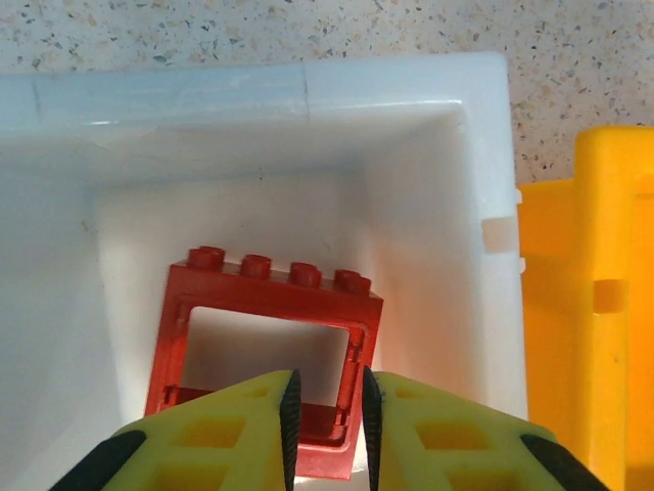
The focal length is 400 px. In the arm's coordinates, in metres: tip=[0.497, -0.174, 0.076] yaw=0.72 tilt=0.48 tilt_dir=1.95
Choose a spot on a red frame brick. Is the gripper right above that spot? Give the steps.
Red frame brick: pixel (271, 297)
Where the gripper would land: (307, 332)
Offset right in the picture ≈ -0.014 m
Offset up in the picture ≈ 0.019 m
Picture right, in the arm's axes = (cos(yaw), sin(yaw)) = (cos(0.72), sin(0.72)) = (0.752, 0.659)
Picture up, in the arm's axes = (-sin(yaw), cos(yaw)) = (-0.659, 0.752)
Move = offset right × picture right + offset up × picture up = -0.014 × (0.752, 0.659) + 0.019 × (-0.659, 0.752) = (-0.023, 0.005) m
New position = tip + move = (0.497, -0.174) + (-0.023, 0.005) = (0.474, -0.169) m
Distance to move = √((-0.023)² + 0.005²) = 0.024 m
Lined up (within 0.02 m)? 0.024 ≥ 0.02, so no
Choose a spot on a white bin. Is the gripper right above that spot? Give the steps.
White bin: pixel (429, 205)
Where the gripper would land: (307, 332)
Offset right in the picture ≈ 0.021 m
Offset up in the picture ≈ 0.044 m
Picture right, in the arm's axes = (cos(yaw), sin(yaw)) = (cos(0.72), sin(0.72)) = (0.752, 0.659)
Picture up, in the arm's axes = (-sin(yaw), cos(yaw)) = (-0.659, 0.752)
Move = offset right × picture right + offset up × picture up = 0.021 × (0.752, 0.659) + 0.044 × (-0.659, 0.752) = (-0.013, 0.047) m
New position = tip + move = (0.497, -0.174) + (-0.013, 0.047) = (0.484, -0.127) m
Distance to move = √((-0.013)² + 0.047²) = 0.049 m
Lined up (within 0.02 m)? 0.049 ≥ 0.02, so no
